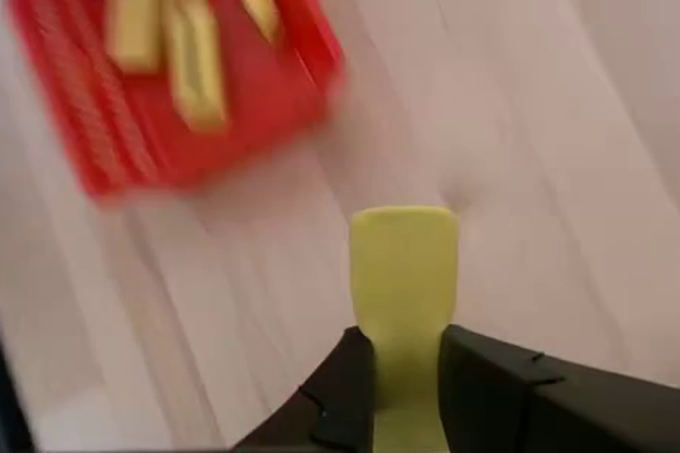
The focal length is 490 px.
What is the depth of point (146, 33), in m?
0.228
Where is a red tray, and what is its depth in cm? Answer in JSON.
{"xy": [132, 144], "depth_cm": 22.8}
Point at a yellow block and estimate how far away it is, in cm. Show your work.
Location: (397, 327)
Edges: (403, 207), (403, 452)
Span in pixels = 452 - 207 = 245 px
Actual span: about 4.8 cm
Distance from the camera = focal length * actual span / span in pixels = 490 * 4.8 / 245 = 9.6 cm
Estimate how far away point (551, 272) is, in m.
0.216
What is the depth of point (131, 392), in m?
0.230
